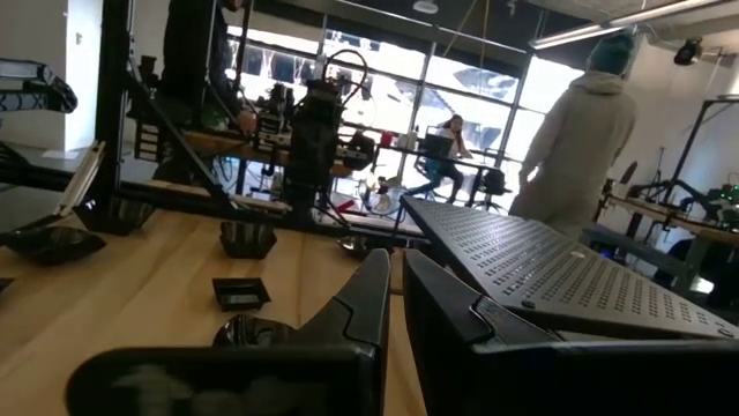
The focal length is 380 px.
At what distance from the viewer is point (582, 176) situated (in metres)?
1.694

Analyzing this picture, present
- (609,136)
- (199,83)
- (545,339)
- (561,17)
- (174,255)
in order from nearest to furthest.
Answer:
1. (545,339)
2. (174,255)
3. (609,136)
4. (199,83)
5. (561,17)

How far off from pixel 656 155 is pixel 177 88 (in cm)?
423.4

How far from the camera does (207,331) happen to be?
0.396 m

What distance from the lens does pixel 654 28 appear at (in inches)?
145.94

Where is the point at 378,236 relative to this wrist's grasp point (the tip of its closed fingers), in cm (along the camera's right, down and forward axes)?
(1.1, 4.3, 67.4)

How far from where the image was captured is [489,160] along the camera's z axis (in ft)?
14.186

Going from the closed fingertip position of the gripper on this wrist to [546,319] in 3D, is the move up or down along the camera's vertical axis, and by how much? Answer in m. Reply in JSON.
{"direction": "down", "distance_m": 0.058}

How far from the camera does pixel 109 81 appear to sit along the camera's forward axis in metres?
0.647

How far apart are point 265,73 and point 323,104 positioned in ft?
12.579

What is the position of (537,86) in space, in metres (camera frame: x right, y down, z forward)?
(1.910, -1.356, 4.222)

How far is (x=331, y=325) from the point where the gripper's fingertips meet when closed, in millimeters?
48

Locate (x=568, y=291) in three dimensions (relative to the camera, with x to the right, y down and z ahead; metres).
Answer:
(0.162, 0.069, 0.303)

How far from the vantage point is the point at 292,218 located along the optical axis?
2.500ft

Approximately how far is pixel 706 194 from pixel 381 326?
157.76 inches

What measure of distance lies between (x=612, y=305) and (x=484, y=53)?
4371 mm

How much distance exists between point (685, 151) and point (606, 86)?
276.3 cm

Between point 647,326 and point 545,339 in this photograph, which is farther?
point 647,326

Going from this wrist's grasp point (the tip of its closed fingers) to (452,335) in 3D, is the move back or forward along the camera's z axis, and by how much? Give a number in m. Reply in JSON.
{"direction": "back", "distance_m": 0.043}

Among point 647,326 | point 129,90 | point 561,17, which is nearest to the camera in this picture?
point 647,326

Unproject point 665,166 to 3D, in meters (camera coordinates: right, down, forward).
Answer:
(2.893, -0.385, 3.622)

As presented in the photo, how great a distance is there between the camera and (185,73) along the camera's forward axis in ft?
5.877

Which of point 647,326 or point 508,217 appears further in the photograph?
point 508,217

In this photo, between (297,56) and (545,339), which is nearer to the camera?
(545,339)

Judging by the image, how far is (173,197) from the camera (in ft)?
2.459

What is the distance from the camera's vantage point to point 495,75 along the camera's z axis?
4.200 meters

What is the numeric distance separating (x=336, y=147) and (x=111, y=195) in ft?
1.460
